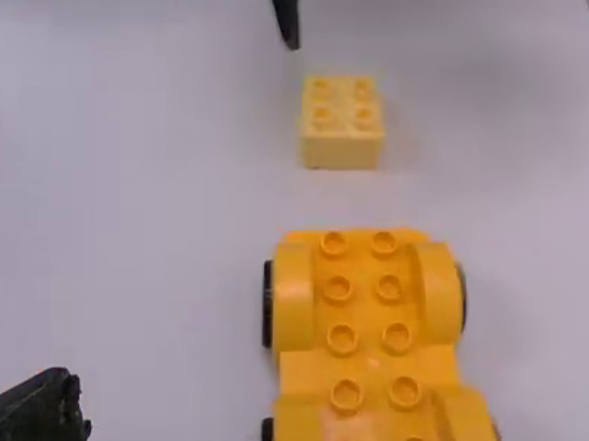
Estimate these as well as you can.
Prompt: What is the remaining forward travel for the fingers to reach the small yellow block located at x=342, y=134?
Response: approximately 5.2 in

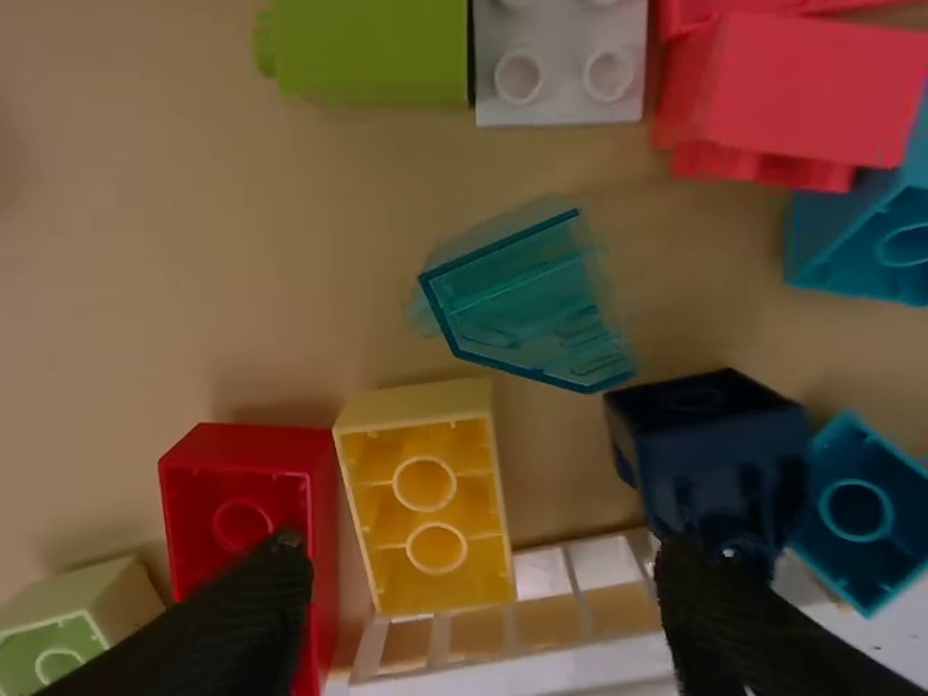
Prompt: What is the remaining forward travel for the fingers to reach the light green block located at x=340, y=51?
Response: approximately 1.1 in

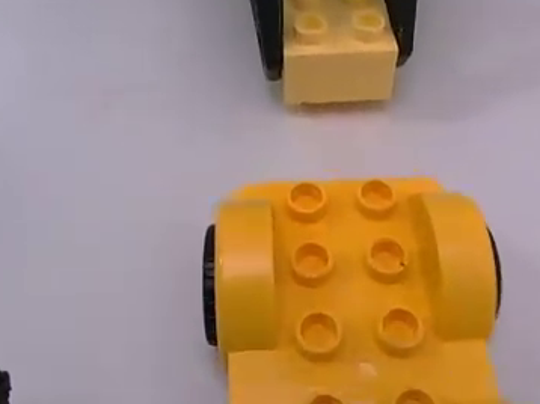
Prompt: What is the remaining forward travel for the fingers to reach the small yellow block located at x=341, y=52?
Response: approximately 3.6 in

